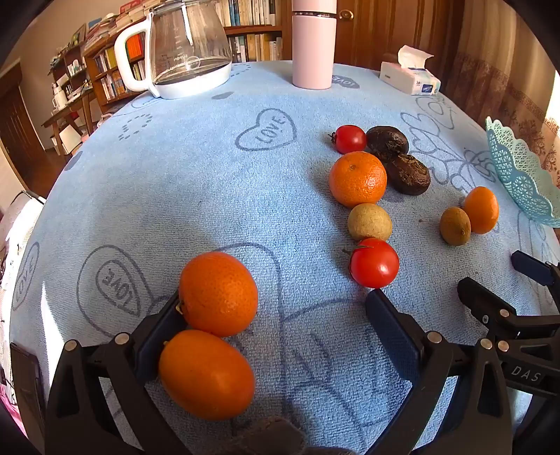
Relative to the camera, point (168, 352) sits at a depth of 0.07 m.
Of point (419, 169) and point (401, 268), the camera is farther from point (419, 169).
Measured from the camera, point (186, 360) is 0.06 m away.
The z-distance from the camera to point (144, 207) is 0.15 m.
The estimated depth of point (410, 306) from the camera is 0.10 m.
